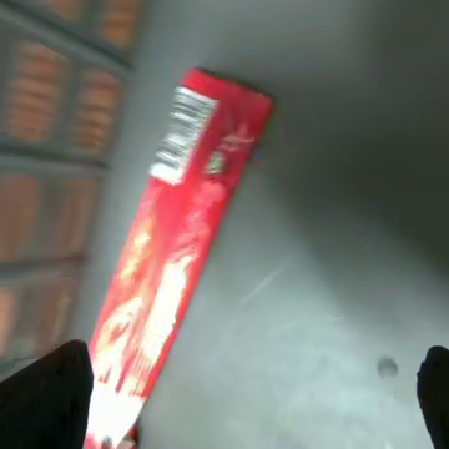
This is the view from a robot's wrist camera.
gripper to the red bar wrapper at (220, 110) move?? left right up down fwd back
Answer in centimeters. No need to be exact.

left: 1 cm, then up: 5 cm, then forward: 7 cm

